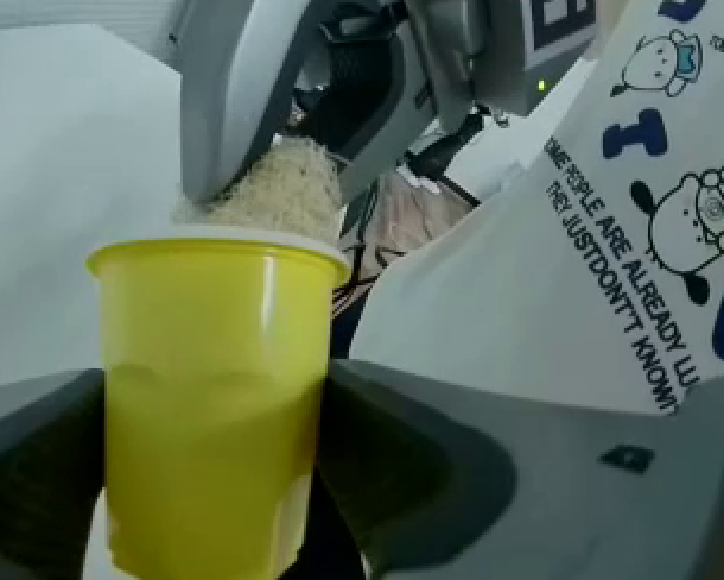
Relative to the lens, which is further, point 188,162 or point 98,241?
point 98,241

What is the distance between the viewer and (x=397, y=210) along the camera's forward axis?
8.666 feet

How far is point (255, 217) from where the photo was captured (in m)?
0.088

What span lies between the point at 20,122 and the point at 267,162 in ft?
1.093

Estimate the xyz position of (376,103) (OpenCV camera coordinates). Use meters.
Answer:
(0.009, -0.065, 0.123)

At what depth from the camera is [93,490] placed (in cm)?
9.1

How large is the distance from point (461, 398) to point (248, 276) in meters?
0.057

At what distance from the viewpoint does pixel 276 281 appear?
8.9 centimetres

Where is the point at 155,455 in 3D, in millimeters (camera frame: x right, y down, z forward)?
(-48, 46, 82)

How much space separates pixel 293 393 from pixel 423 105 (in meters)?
0.115

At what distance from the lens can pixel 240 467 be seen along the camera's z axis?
8.9 cm

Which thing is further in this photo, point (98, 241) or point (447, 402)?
point (98, 241)

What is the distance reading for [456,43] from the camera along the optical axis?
12.1cm

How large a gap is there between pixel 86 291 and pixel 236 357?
7.45 inches

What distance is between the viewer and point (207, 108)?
0.078 meters

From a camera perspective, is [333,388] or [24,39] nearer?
[333,388]

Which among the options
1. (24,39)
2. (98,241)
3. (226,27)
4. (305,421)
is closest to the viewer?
(226,27)

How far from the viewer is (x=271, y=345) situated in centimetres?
9.1

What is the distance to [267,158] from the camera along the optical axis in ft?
0.300

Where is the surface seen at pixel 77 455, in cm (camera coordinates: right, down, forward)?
(-7.1, 5.2, 7.8)

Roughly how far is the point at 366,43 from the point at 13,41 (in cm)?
52.2

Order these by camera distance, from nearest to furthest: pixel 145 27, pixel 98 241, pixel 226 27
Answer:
pixel 226 27 < pixel 98 241 < pixel 145 27

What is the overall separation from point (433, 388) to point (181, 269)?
0.225 feet
